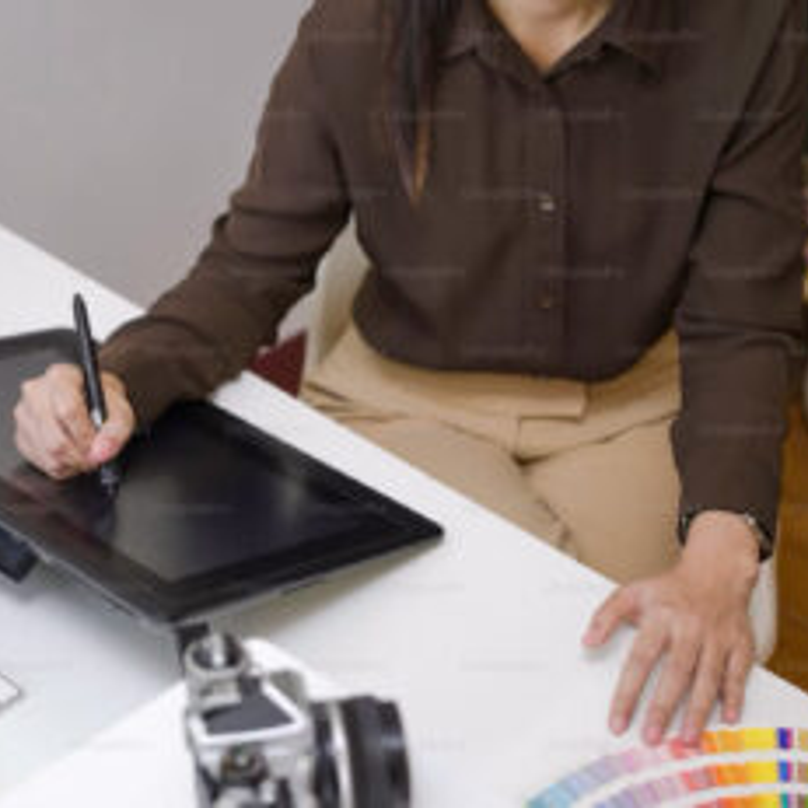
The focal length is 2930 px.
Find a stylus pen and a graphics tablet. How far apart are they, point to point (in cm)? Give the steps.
Stylus pen: pixel (92, 386), depth ≈ 221.2 cm
Graphics tablet: pixel (162, 505), depth ≈ 216.6 cm
Gap in the image plane ≈ 10.3 cm
Depth gap = 221.2 - 216.6 = 4.6 cm
Total distance = √(gap in the image plane² + depth gap²) = √(10.3² + 4.6²) = 11.3 cm
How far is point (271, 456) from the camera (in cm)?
222.5
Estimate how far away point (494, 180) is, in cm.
240.8
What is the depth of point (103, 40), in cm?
308.5
